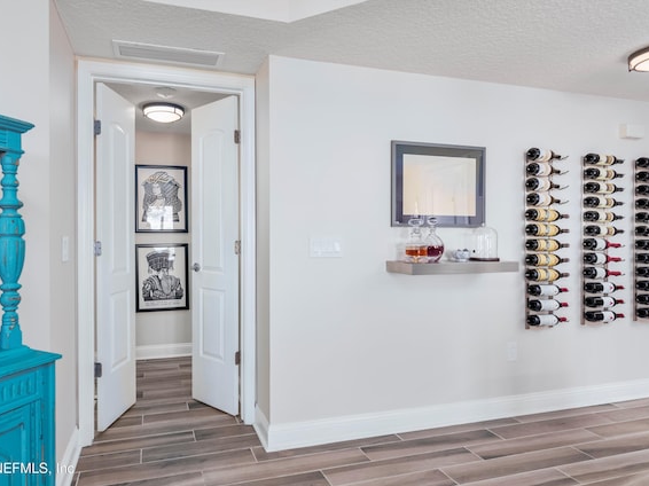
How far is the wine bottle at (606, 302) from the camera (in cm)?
338.1
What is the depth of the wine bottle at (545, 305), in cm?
320.7
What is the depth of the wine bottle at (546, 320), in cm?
322.7
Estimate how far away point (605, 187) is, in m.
3.42
